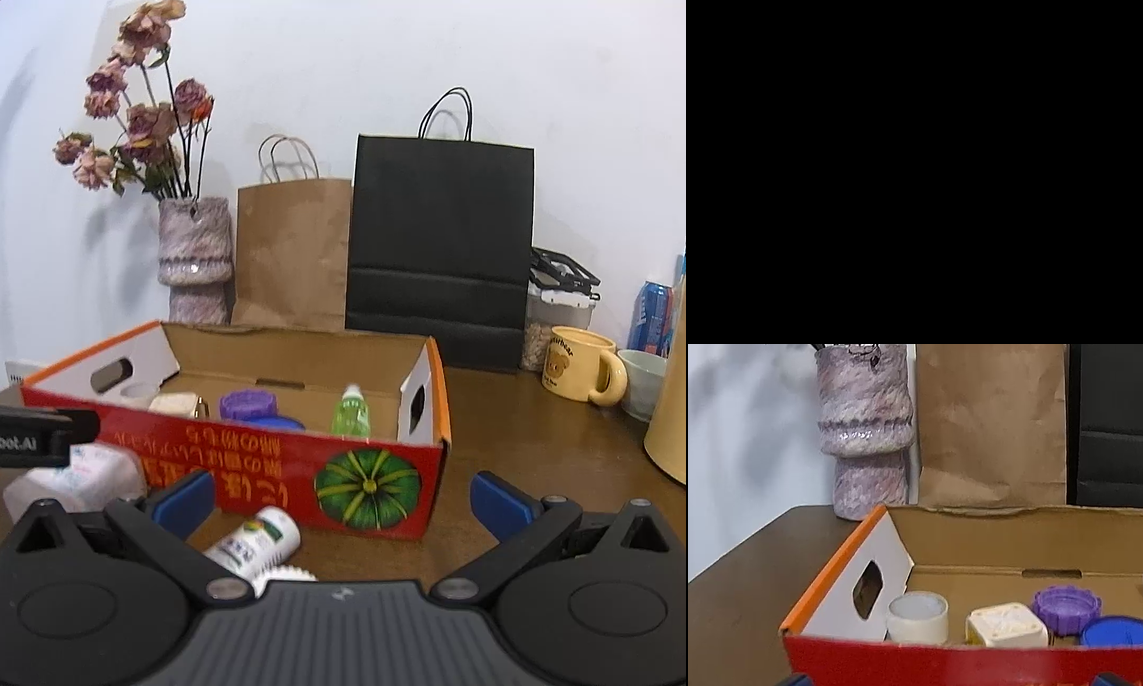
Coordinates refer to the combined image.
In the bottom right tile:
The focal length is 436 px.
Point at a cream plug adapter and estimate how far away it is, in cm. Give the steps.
Pixel: (1006, 625)
Edges: (965, 625), (1044, 625)
Span in pixels = 1044 - 965 = 79 px
True span ~ 5.2 cm
Distance from the camera = focal length * true span / span in pixels = 436 * 5.2 / 79 = 28.7 cm
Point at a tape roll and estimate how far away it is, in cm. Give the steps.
Pixel: (917, 615)
Edges: (886, 616), (948, 618)
Span in pixels = sqrt((948 - 886)**2 + (618 - 616)**2) = 62 px
True span ~ 4.4 cm
Distance from the camera = focal length * true span / span in pixels = 436 * 4.4 / 62 = 30.9 cm
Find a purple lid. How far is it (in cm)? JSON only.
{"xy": [1066, 607], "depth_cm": 32.2}
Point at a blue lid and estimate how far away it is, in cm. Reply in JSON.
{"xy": [1126, 632], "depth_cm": 29.8}
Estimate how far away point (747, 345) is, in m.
0.618
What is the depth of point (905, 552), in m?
0.419
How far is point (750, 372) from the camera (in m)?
0.639
